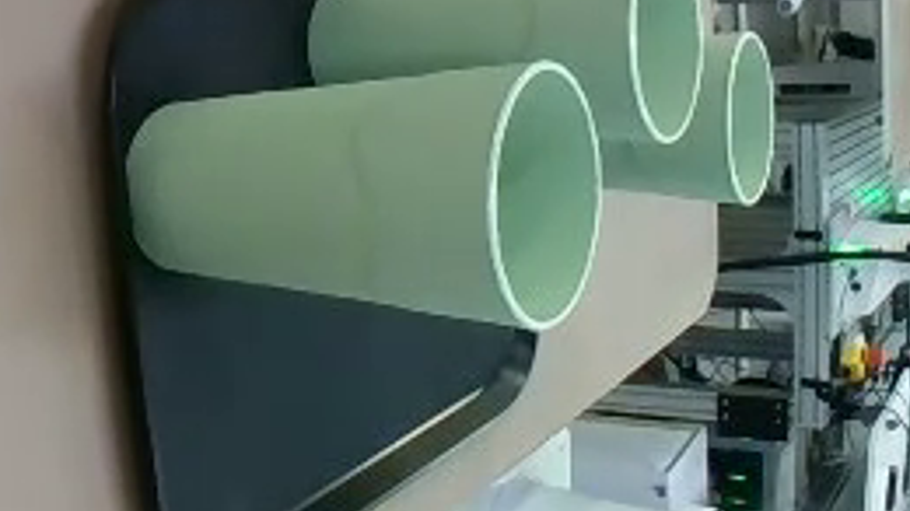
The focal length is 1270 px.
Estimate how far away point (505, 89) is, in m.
0.384
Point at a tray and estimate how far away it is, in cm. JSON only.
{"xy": [285, 407], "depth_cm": 55.1}
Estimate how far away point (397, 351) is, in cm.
63.1
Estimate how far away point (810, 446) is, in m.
2.840
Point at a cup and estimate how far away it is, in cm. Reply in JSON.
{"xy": [614, 12], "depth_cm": 46.9}
